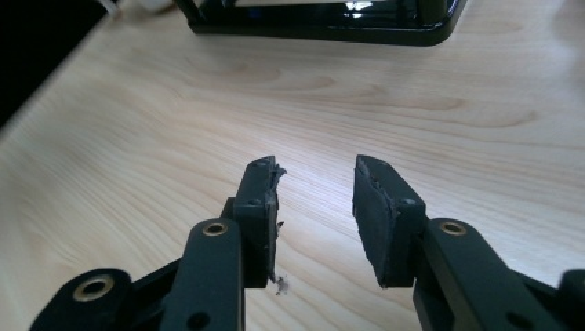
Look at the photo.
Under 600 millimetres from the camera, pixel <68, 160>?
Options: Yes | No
Yes
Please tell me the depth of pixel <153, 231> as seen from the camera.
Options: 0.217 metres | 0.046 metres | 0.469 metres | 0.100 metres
0.217 metres
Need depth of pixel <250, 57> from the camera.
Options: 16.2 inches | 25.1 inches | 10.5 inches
10.5 inches
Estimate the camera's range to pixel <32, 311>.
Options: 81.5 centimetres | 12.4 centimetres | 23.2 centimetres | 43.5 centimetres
23.2 centimetres
